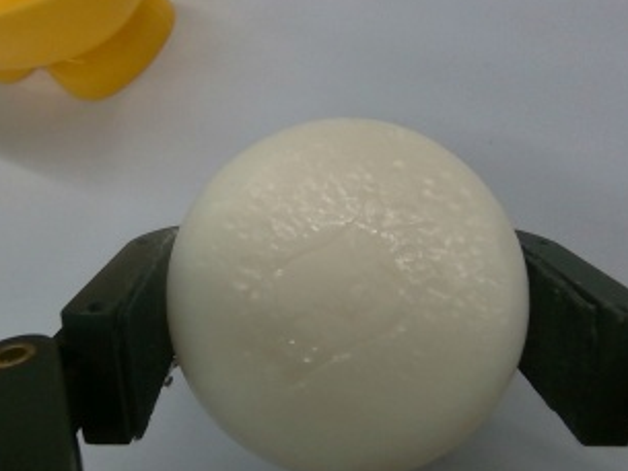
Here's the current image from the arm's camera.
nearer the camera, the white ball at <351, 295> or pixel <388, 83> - the white ball at <351, 295>
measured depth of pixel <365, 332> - 73 mm
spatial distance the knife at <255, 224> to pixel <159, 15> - can't see any knife
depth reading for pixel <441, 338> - 73 mm
